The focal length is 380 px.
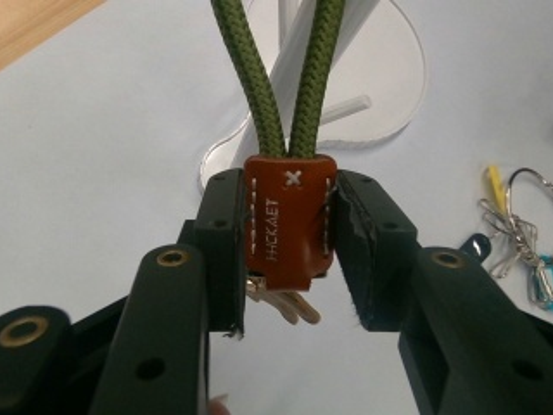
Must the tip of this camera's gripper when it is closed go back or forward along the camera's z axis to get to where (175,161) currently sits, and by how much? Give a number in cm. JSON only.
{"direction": "forward", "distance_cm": 15.7}

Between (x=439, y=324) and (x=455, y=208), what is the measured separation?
29.2 cm

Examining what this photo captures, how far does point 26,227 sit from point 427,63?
357 mm

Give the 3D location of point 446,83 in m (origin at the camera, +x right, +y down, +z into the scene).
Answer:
(0.160, -0.116, 0.355)

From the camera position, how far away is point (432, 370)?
69 millimetres

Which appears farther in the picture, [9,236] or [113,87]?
[113,87]

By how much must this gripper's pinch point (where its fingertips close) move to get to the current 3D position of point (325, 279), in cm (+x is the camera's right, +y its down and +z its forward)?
(3.0, 5.1, 16.8)

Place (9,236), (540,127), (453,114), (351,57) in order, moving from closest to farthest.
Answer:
(9,236) < (351,57) < (453,114) < (540,127)

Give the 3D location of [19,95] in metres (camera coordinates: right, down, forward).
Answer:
(-0.176, -0.076, 0.250)

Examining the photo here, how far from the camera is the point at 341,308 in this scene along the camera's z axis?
0.910 ft

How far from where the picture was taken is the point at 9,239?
0.751 feet

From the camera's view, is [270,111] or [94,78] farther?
[94,78]

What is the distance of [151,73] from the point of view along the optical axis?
27.9cm

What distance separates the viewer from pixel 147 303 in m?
0.062

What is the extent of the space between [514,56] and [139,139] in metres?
0.381

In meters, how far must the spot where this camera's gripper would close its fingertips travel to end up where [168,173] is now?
0.177

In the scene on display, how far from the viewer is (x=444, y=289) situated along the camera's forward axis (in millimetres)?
67

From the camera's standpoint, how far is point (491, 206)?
13.10 inches

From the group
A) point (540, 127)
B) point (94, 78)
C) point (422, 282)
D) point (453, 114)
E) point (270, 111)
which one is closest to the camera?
point (422, 282)

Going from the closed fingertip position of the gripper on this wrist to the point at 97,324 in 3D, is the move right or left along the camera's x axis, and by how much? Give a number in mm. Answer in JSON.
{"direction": "left", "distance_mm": 40}

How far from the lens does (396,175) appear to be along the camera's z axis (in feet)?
1.040

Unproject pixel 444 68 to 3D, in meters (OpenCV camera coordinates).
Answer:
(0.160, -0.132, 0.360)

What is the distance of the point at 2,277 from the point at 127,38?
0.618ft

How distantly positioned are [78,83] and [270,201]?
0.233m

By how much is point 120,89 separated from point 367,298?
0.834ft

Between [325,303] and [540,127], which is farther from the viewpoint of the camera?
[540,127]

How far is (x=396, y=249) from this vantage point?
0.077 meters
